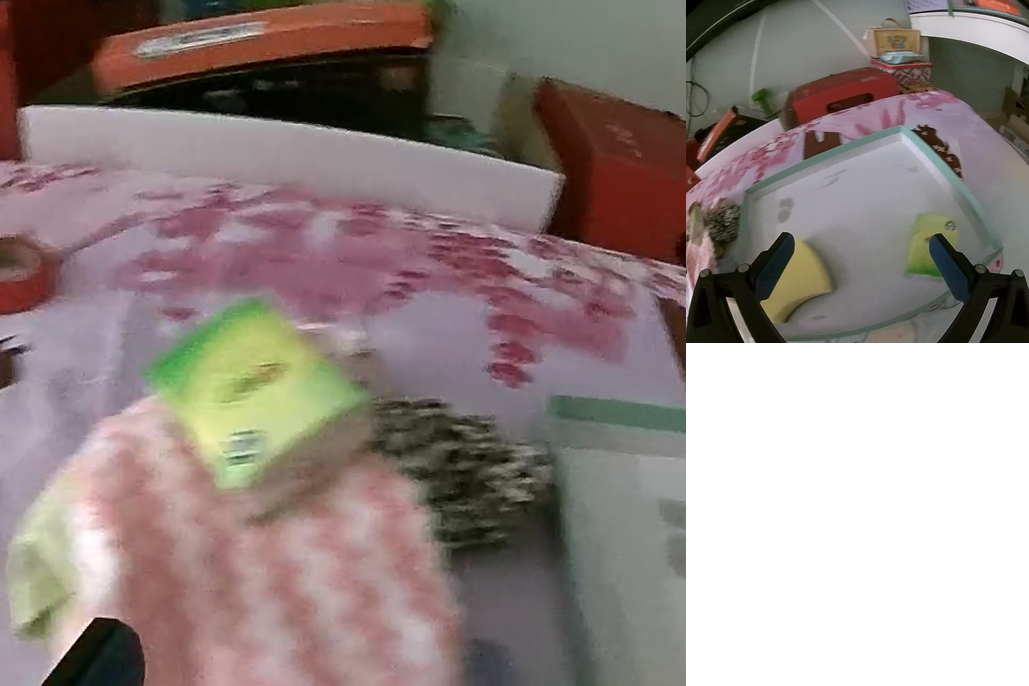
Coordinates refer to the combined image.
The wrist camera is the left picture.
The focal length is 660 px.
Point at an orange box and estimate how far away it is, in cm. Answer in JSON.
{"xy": [259, 38], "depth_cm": 36.4}
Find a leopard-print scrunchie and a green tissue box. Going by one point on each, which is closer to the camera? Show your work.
Leopard-print scrunchie: at (473, 468), depth ≈ 23.5 cm
Green tissue box: at (259, 398), depth ≈ 18.4 cm
Depths: 18.4 < 23.5
Closer: green tissue box
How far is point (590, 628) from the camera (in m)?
0.201
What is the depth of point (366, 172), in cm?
42.9
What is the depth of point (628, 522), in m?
0.268
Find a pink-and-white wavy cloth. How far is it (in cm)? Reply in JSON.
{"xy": [280, 621], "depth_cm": 16.2}
